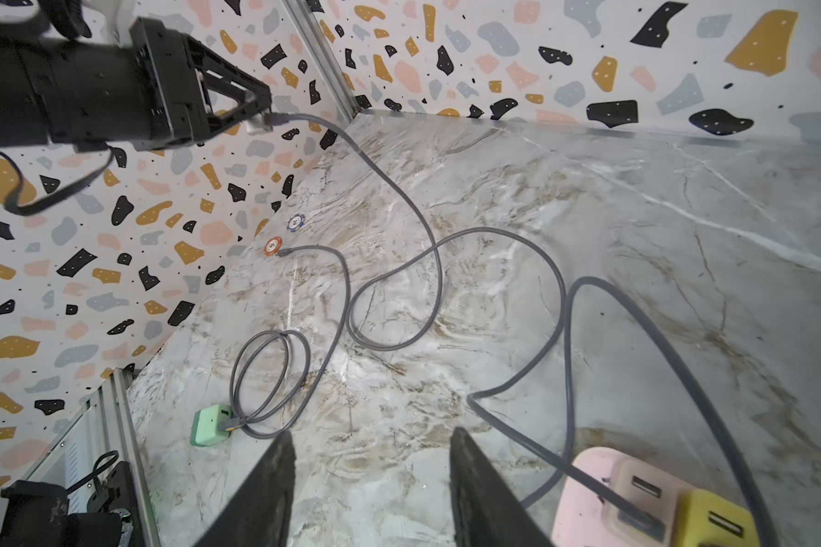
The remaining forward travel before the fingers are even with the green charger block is 0.21 meters.
